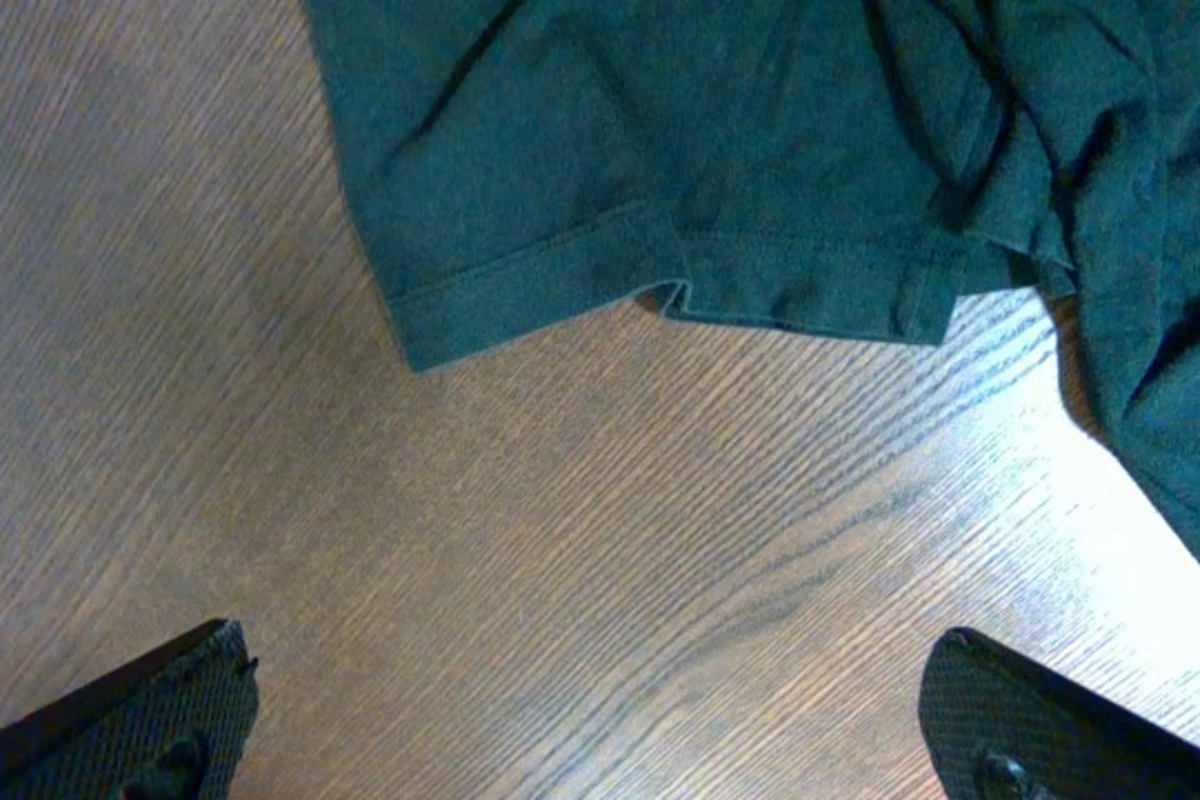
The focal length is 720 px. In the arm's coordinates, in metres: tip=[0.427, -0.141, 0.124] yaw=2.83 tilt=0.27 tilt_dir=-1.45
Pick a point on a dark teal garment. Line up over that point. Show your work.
Dark teal garment: at (803, 165)
Going straight down, the gripper lands at: (638, 432)
Error right in the picture ≈ 0.044 m
Error up in the picture ≈ 0.077 m
Picture right, in the arm's axes = (cos(yaw), sin(yaw)) = (cos(2.83), sin(2.83)) = (-0.952, 0.307)
Picture up, in the arm's axes = (-sin(yaw), cos(yaw)) = (-0.307, -0.952)
Move = error right × picture right + error up × picture up = 0.044 × (-0.952, 0.307) + 0.077 × (-0.307, -0.952) = (-0.066, -0.060) m
Target = tip + move = (0.427, -0.141) + (-0.066, -0.060) = (0.361, -0.201) m
Length of the move = √((-0.066)² + (-0.060)²) = 0.089 m
Lined up before moving (within 0.02 m)? 0.089 ≥ 0.02, so no
